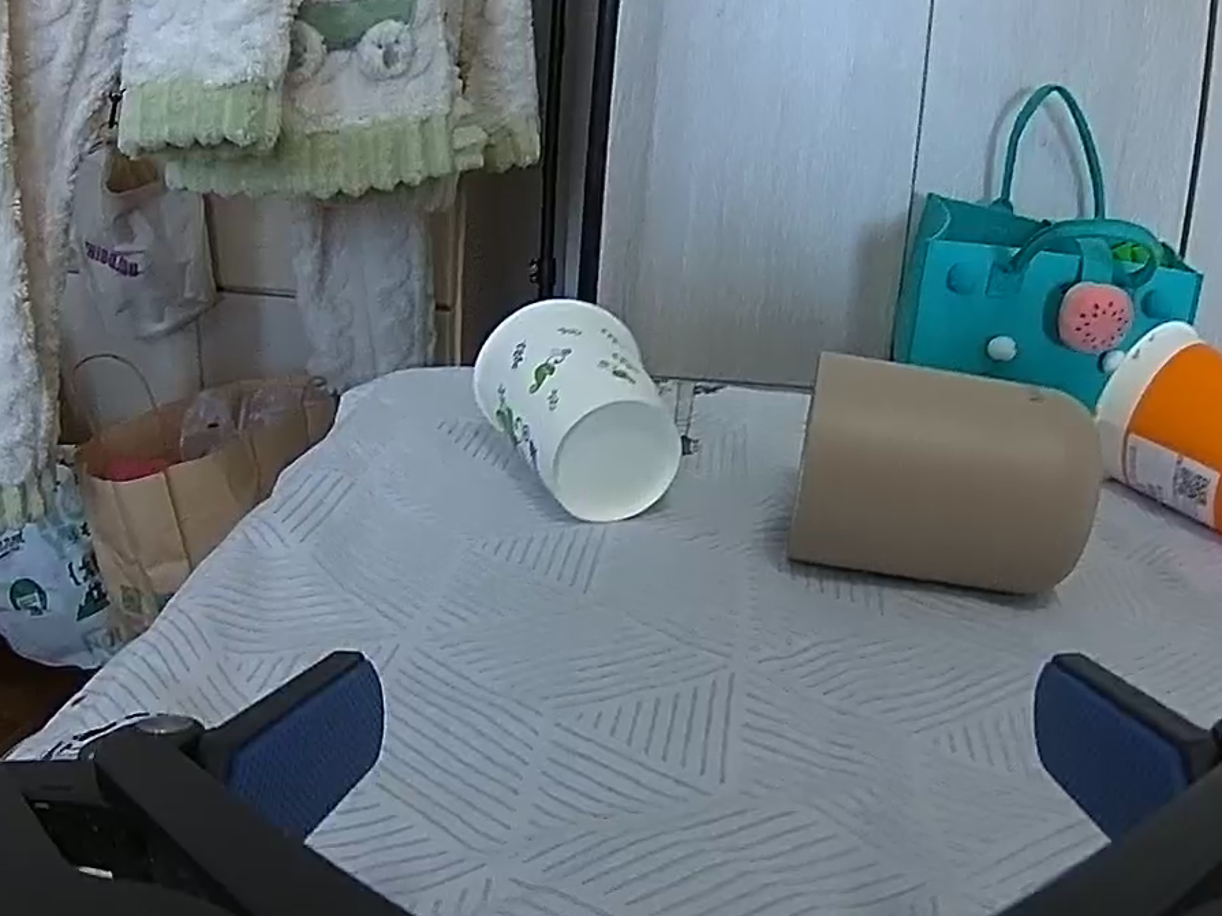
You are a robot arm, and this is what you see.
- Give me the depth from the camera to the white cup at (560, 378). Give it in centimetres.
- 38.2 centimetres
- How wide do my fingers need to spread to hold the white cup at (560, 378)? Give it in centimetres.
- 5.8 centimetres
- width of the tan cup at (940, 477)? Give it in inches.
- 2.9 inches
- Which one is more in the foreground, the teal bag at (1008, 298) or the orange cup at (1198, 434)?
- the orange cup
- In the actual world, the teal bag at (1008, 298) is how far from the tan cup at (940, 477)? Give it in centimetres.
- 65.6 centimetres
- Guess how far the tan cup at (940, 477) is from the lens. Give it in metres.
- 0.332 metres
